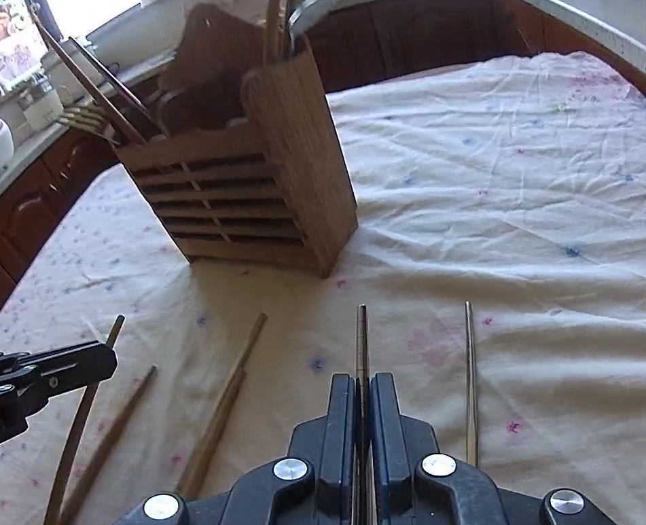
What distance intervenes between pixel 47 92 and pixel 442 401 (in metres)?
1.79

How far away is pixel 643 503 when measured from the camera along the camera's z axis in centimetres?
11.1

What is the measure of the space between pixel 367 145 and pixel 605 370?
0.29m

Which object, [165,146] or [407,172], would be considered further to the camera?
[407,172]

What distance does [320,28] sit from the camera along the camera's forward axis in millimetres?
1120

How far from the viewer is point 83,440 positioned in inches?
9.20

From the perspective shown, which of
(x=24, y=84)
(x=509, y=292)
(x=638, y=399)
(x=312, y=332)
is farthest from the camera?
(x=24, y=84)

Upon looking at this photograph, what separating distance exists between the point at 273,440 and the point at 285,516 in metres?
0.14

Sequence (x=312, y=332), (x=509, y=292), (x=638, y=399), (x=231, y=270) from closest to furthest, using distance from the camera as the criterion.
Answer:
(x=638, y=399) < (x=509, y=292) < (x=312, y=332) < (x=231, y=270)

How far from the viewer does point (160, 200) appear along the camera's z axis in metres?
0.29

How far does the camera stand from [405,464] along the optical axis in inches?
2.85

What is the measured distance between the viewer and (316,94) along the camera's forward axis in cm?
23.9

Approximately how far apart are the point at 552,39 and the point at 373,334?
2.253 feet

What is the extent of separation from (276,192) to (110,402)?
0.18 metres

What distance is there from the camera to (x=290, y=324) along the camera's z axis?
0.832 ft

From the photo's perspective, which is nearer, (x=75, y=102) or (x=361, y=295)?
(x=361, y=295)

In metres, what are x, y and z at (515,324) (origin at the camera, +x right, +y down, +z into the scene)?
(0.099, 0.032, 0.199)

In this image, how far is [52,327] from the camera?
34.9cm

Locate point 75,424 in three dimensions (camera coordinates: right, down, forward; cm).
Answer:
(-18.1, 11.3, 24.7)

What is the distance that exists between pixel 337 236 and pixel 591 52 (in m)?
0.49

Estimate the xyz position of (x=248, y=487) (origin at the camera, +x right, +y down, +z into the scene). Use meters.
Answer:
(-0.014, 0.040, 0.066)

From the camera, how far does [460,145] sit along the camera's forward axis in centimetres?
33.8

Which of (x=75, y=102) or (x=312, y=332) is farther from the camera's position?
(x=75, y=102)
